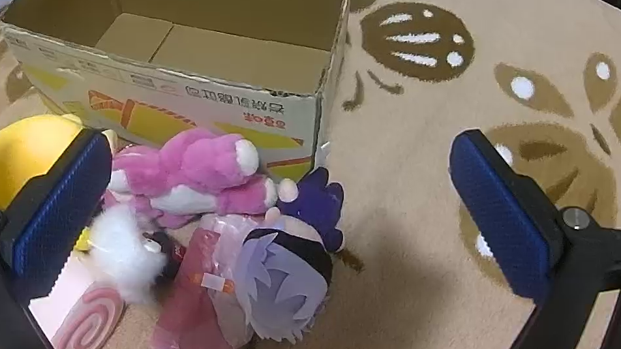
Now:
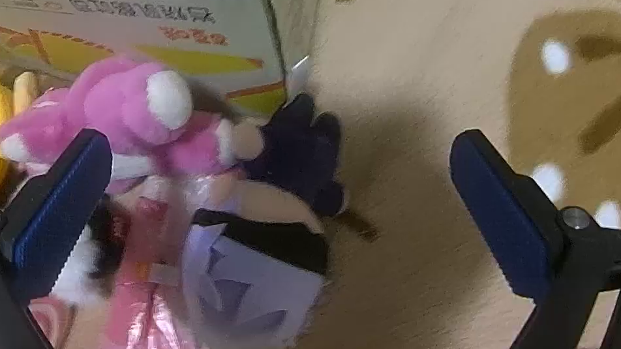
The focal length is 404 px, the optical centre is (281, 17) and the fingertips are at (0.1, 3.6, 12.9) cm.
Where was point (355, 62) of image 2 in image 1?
[355, 154]
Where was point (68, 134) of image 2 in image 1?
[164, 174]
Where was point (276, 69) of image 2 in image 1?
[310, 147]
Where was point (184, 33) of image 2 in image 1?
[259, 118]
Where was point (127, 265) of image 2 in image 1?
[182, 275]
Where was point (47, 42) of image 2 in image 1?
[138, 111]
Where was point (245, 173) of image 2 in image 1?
[284, 211]
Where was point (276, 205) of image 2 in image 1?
[305, 230]
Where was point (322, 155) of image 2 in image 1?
[332, 207]
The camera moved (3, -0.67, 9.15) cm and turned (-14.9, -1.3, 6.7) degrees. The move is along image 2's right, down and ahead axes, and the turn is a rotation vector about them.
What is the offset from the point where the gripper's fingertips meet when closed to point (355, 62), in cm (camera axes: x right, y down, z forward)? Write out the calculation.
Match in image 1: (355, 154)
Lens distortion: too large to triangulate
Estimated depth ≈ 21.6 cm
Right of the camera = (x - centre x) × depth / focal length = (355 - 281) × 21.6 / 404 = 4.0 cm
Down from the camera = (y - centre y) × depth / focal length = (62 - 17) × 21.6 / 404 = 2.4 cm
From the fingertips = (right, down, depth) - fingertips = (4.0, 2.4, 21.6) - (0.1, 3.6, 12.9) = (3.9, -1.2, 8.7) cm
Would the fingertips close on that exact spot? no
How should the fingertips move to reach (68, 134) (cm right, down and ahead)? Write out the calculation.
Match in image 1: (164, 174)
Lens distortion: too large to triangulate
Estimated depth ≈ 14.0 cm
Right of the camera ≈ -8.5 cm
Down from the camera ≈ 4.7 cm
From the fingertips = (right, down, depth) - fingertips = (-8.5, 4.7, 14.0) - (0.1, 3.6, 12.9) = (-8.6, 1.1, 1.1) cm
Would the fingertips close on that exact spot? no
